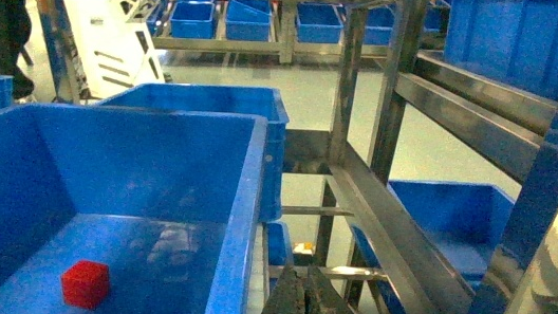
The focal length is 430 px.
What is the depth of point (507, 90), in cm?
58.1
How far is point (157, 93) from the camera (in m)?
1.01
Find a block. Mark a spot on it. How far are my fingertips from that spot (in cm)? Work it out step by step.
Where the fingertips would meet: at (298, 277), depth ~ 10.1 cm
Block: at (85, 283), depth ~ 44.1 cm
Ahead = object depth - fingertip depth = 44.1 - 10.1 = 34.0 cm
Right of the fingertips ~ -19.2 cm
Down from the fingertips ~ 8.4 cm
Distance = sqrt(ahead**2 + right**2 + down**2) = sqrt(34.0**2 + (-19.2)**2 + 8.4**2) = 39.9 cm
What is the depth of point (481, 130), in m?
0.56
